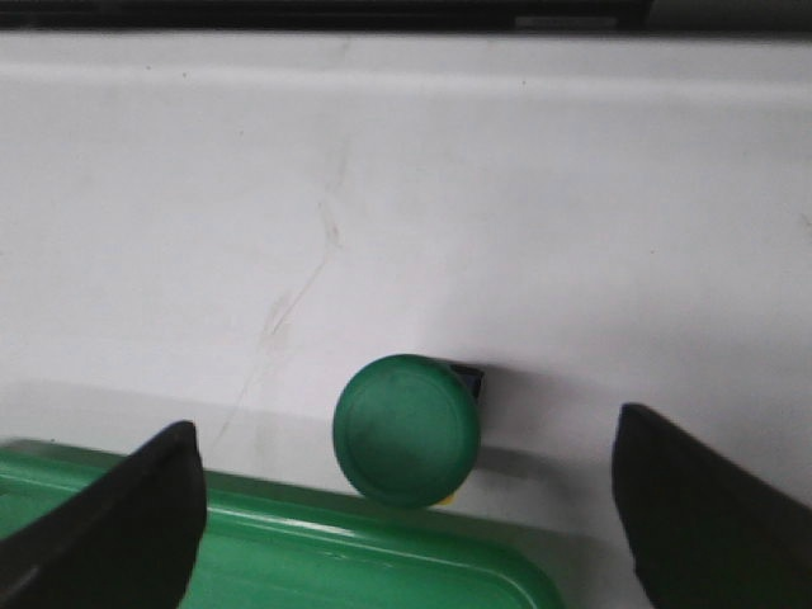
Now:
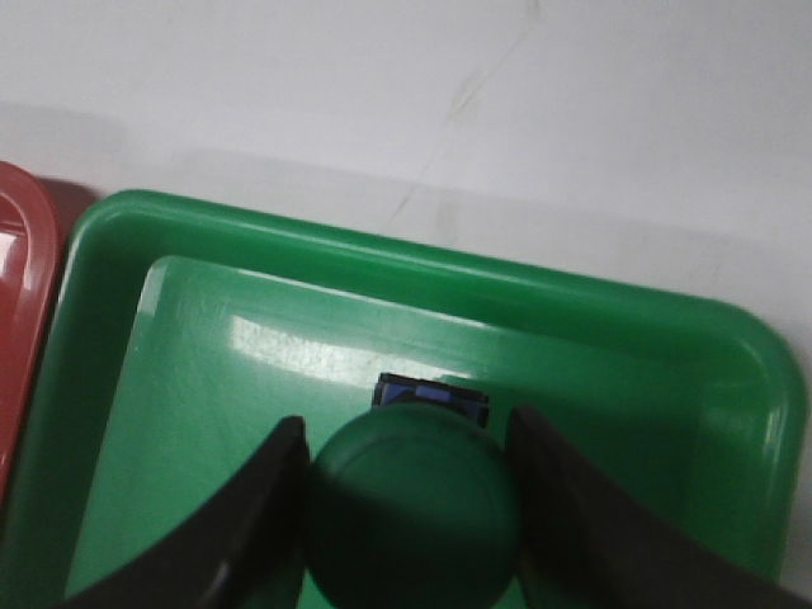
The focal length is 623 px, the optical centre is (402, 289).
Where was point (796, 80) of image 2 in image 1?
[566, 297]
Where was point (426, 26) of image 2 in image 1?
[239, 252]
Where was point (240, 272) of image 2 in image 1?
hidden
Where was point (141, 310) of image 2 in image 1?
out of view
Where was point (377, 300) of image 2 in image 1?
hidden
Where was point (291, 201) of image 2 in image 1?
[118, 430]
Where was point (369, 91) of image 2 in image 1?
[189, 318]
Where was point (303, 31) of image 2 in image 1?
[125, 260]
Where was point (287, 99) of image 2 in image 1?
[112, 328]
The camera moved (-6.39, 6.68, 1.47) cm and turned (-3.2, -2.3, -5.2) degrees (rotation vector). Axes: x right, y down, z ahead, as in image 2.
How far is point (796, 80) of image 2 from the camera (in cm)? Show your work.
In image 1: (566, 297)
Lens distortion: small
Corrected for the turn = (566, 297) rotated by (3.2, 2.3, 5.2) degrees = (593, 278)
Parallax in x = 593 - 796 = -203 px
Pixels from centre = 593 - 402 = 191 px
Depth = (focal length * move right - pixels from centre * move ahead) / parallax = (623 * (-6.39) - 191 * 1.47) / (-203) = (-3980.97 - 280.77) / (-203) = -4261.74 / (-203) = 21.0 cm
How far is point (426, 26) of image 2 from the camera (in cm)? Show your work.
In image 1: (239, 252)
Lens distortion: small
Corrected for the turn = (239, 252) rotated by (3.2, 2.3, 5.2) degrees = (270, 204)
Parallax in y = 204 - 26 = 178 px
Pixels from centre = 204 - 289 = -85 px
Depth = (focal length * move down - pixels from centre * move ahead) / parallax = (623 * 6.68 - (-85) * 1.47) / 178 = (4161.64 - (-124.95)) / 178 = 4286.59 / 178 = 24.1 cm
